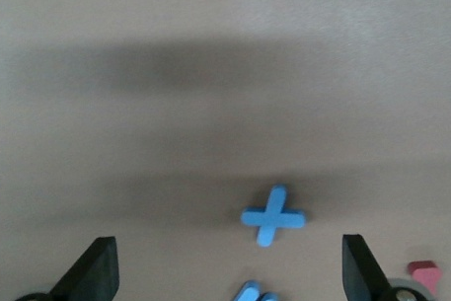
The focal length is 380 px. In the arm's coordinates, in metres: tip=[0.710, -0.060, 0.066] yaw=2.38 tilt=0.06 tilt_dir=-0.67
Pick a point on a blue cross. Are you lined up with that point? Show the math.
Blue cross: pixel (273, 216)
Spot straight below the gripper: (242, 189)
Error right in the picture ≈ 0.018 m
Error up in the picture ≈ -0.015 m
Picture right, in the arm's axes = (cos(yaw), sin(yaw)) = (cos(2.38), sin(2.38)) = (-0.724, 0.690)
Picture up, in the arm's axes = (-sin(yaw), cos(yaw)) = (-0.690, -0.724)
Move = error right × picture right + error up × picture up = 0.018 × (-0.724, 0.690) + (-0.015) × (-0.690, -0.724) = (-0.003, 0.023) m
Goal = tip + move = (0.710, -0.060) + (-0.003, 0.023) = (0.707, -0.037) m
Length of the move = √((-0.003)² + 0.023²) = 0.023 m
Lined up (within 0.02 m)? 0.023 ≥ 0.02, so no
